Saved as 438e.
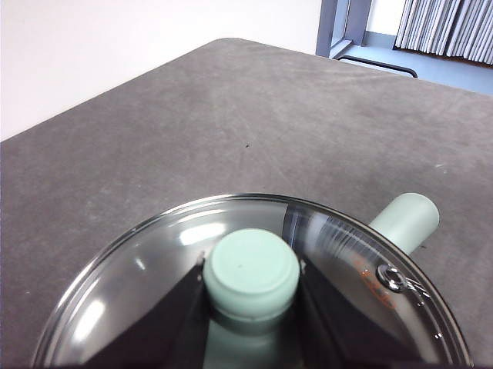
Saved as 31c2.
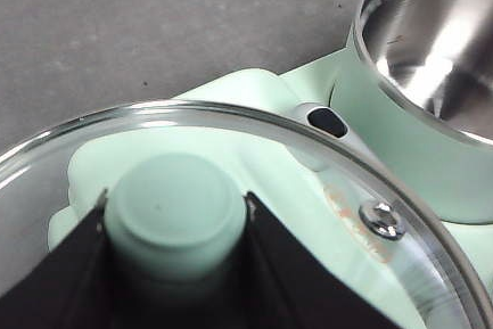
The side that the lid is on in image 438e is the left.
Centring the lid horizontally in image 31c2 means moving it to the left.
